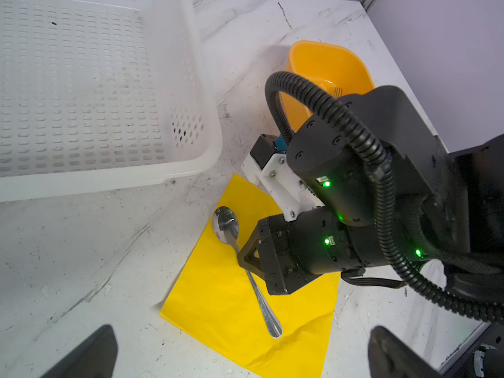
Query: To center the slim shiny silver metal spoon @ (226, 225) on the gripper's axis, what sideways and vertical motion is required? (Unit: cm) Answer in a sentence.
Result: The in-plane displacement from the gripper axis to the slim shiny silver metal spoon @ (226, 225) amounts to 2.1 centimeters left and 8.5 centimeters down.
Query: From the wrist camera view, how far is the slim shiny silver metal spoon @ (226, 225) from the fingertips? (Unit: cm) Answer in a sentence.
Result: From the end effector fingertips to the slim shiny silver metal spoon @ (226, 225) it is 22.7 centimeters.
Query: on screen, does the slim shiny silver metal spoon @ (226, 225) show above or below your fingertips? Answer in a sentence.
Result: The slim shiny silver metal spoon @ (226, 225) appears above the fingertips in the picture.
